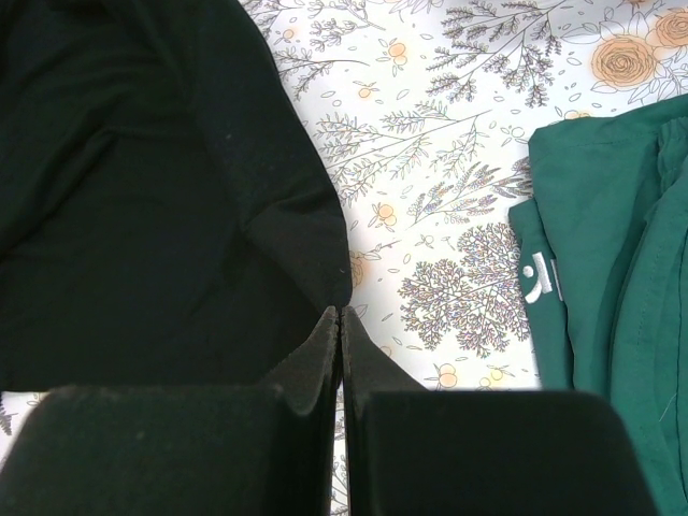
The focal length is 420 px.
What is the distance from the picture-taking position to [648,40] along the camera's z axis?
28.5 centimetres

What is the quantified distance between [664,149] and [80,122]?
429 mm

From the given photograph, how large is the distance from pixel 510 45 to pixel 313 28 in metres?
0.155

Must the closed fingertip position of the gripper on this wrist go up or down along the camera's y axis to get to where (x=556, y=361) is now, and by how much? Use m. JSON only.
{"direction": "down", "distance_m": 0.039}

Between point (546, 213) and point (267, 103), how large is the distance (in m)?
0.199

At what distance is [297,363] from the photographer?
0.093m

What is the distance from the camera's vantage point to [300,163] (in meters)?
0.278

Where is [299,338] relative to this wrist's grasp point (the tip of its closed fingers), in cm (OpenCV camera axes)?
(-3.0, 3.3, 14.1)

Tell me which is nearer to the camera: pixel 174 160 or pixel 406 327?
pixel 406 327

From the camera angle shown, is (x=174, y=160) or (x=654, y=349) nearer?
(x=654, y=349)

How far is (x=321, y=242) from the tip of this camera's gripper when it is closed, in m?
0.102

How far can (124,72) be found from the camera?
14.39 inches

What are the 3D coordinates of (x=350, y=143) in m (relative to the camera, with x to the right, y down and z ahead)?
(0.005, -0.089, 0.316)

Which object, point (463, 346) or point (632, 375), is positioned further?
point (463, 346)

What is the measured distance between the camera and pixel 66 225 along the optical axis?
0.352 metres

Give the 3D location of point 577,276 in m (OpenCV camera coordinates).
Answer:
(0.132, 0.008, 0.237)

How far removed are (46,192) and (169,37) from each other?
6.49 inches

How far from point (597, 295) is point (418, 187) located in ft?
0.428

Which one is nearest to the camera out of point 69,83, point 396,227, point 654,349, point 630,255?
point 654,349

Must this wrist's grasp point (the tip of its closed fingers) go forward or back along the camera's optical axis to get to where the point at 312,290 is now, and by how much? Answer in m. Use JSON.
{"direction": "forward", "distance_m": 0.080}

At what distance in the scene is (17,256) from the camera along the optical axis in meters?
0.355

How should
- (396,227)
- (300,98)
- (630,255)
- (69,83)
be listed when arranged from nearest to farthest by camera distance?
1. (630,255)
2. (396,227)
3. (300,98)
4. (69,83)

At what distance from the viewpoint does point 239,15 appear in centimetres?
32.8

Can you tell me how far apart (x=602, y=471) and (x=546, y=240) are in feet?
0.806

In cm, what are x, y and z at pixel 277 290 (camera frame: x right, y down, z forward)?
(-4.7, 2.0, 30.1)

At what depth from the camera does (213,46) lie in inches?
12.33

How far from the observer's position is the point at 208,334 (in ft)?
1.002
